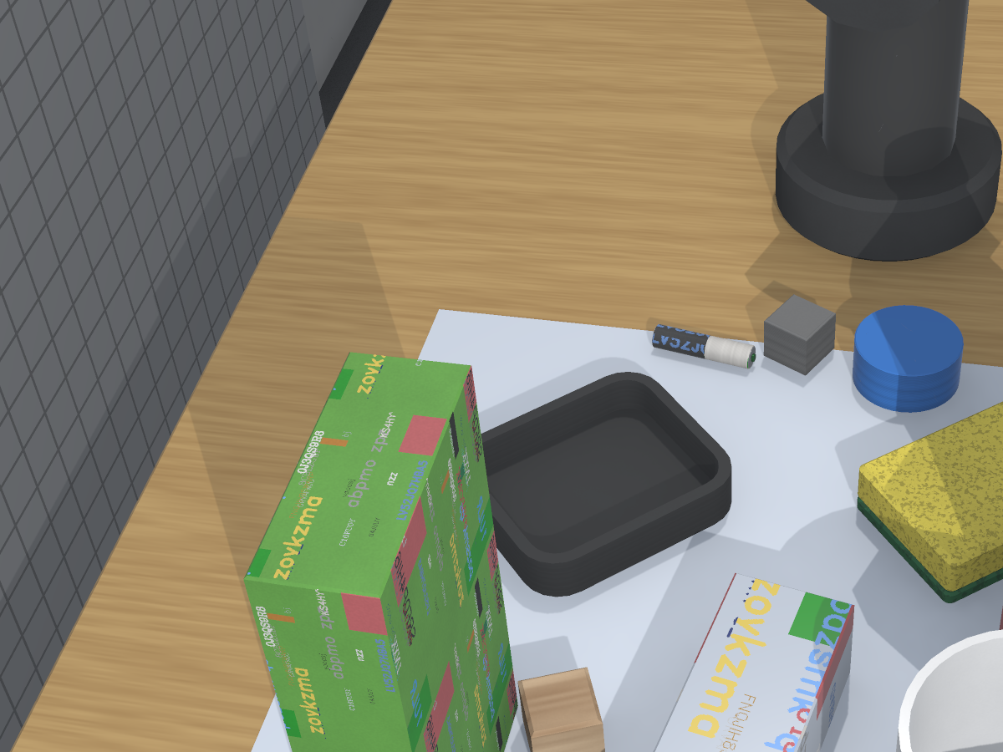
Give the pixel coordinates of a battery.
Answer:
(704, 346)

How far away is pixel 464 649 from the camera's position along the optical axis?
57.1 centimetres

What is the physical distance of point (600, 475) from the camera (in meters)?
0.735

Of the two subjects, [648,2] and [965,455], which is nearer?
[965,455]

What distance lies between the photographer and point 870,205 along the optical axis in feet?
2.626

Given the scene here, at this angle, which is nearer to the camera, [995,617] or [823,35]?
[995,617]

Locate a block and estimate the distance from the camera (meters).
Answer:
(562, 713), 0.622 meters

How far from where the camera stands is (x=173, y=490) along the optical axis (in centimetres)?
75.5

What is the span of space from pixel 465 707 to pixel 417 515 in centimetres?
10.3

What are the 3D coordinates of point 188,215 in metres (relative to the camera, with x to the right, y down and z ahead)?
(-0.195, -0.100, 1.126)

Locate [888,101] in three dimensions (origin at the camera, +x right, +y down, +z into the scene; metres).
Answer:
(0.168, -0.119, 0.785)

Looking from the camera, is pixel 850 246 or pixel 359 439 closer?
pixel 359 439

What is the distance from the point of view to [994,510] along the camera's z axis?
26.52 inches

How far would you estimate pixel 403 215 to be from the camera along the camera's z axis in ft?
2.888

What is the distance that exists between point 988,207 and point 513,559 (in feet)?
0.951

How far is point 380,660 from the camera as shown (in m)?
0.497

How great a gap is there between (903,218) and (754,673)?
10.68 inches

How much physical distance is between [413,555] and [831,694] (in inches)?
7.63

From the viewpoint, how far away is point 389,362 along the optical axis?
0.546 meters
